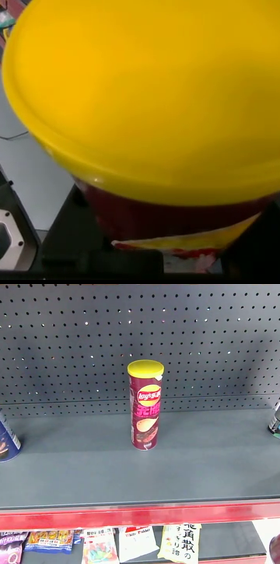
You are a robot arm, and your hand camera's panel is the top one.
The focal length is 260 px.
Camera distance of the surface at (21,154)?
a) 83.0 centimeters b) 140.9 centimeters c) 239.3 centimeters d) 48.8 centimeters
b) 140.9 centimeters

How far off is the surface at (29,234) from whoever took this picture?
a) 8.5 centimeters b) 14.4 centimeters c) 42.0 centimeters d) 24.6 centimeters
c) 42.0 centimeters

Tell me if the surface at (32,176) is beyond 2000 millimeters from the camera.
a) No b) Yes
a) No

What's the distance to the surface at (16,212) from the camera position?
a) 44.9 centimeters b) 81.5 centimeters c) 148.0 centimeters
a) 44.9 centimeters

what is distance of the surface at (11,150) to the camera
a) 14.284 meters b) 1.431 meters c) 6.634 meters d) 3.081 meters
b) 1.431 meters

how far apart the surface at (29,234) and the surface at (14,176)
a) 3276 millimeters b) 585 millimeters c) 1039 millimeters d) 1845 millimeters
c) 1039 millimeters

